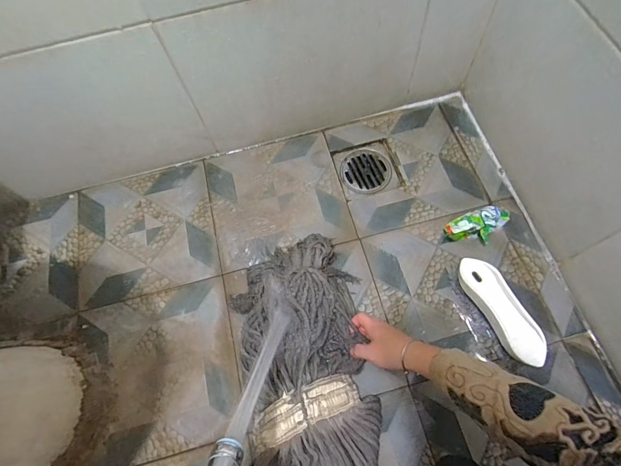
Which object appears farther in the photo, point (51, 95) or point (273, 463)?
point (51, 95)

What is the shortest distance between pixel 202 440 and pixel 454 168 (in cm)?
63.2

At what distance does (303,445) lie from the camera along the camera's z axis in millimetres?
488

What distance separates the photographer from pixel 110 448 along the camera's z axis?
1.785 ft

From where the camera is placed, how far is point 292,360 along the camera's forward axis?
542 mm

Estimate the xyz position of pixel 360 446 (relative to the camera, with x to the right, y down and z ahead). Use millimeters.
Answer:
(68, 290, 495)

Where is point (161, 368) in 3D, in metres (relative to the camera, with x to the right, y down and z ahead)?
(-0.239, 0.216, 0.590)

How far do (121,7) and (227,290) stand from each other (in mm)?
430

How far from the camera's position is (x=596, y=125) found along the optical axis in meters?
0.449

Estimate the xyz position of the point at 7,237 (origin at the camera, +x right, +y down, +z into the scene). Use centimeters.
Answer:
(-56.6, 0.9, 69.4)

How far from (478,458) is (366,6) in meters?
0.670

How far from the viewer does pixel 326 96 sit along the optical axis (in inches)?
26.40

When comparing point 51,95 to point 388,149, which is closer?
point 51,95

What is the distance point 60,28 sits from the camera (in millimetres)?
447

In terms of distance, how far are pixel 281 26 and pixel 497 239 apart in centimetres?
49.4

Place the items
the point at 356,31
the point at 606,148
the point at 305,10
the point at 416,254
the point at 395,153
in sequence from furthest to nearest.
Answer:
the point at 395,153
the point at 416,254
the point at 356,31
the point at 305,10
the point at 606,148

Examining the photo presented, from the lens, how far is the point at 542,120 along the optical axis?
0.528 m

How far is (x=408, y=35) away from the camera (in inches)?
23.43

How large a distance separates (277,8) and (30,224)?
1.993ft

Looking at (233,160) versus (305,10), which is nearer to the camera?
(305,10)

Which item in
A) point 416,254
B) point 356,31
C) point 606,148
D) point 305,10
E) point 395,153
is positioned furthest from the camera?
point 395,153

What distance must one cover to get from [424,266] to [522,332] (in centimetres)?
17.5

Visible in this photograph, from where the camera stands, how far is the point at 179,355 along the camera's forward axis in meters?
0.596
